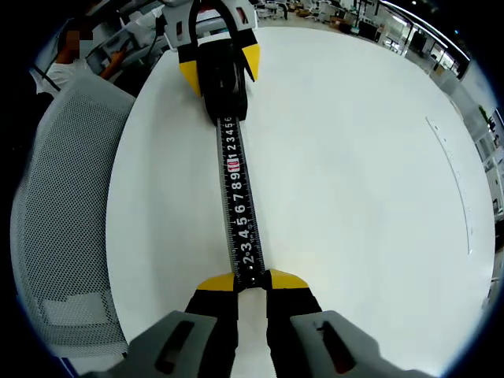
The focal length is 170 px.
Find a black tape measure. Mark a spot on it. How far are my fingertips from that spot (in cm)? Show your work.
Where the fingertips would meet: at (259, 270), depth ≈ 12.5 cm
Black tape measure: at (244, 240), depth ≈ 12.4 cm
Ahead = object depth - fingertip depth = 12.4 - 12.5 = -0.1 cm
Right of the fingertips ≈ -1.1 cm
Down from the fingertips ≈ -2.7 cm
Total distance = √(ahead² + right² + down²) = √((-0.1)² + (-1.1)² + (-2.7)²) = 2.9 cm
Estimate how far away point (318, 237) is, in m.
0.132
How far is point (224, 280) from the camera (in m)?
0.091
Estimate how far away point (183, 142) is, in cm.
17.3
